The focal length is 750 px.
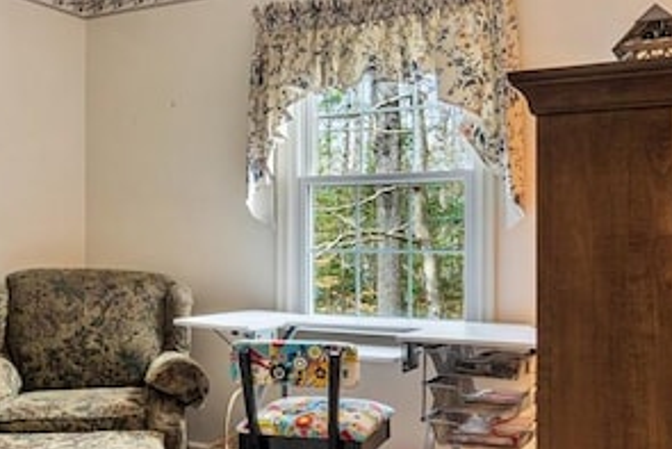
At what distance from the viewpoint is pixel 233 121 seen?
381 centimetres

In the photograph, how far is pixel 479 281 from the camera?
10.6ft

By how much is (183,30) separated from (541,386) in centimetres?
328

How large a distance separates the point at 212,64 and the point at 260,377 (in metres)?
1.92

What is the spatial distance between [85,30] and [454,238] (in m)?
2.46

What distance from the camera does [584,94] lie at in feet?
3.61

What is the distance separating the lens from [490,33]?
3123 millimetres

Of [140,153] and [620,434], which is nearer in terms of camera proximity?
[620,434]

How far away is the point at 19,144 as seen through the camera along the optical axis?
389 centimetres

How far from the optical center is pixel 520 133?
308 cm

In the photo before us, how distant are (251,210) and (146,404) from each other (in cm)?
109

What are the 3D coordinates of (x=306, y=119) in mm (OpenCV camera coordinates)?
(-146, -516, 3687)

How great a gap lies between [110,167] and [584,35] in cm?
258

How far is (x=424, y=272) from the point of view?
3389 millimetres

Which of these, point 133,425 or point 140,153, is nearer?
point 133,425

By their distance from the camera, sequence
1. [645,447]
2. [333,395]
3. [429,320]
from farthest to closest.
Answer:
[429,320], [333,395], [645,447]

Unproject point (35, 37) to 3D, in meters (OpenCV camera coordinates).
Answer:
(-1.60, -0.99, 3.98)

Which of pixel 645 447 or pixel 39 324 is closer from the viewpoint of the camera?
pixel 645 447

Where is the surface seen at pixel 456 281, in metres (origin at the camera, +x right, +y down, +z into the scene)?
(0.53, 0.25, 3.31)

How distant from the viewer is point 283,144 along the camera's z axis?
12.1ft

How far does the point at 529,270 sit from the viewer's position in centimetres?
315

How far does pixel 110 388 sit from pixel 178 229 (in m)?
0.96

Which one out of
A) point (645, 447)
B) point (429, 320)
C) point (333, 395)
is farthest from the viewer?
point (429, 320)
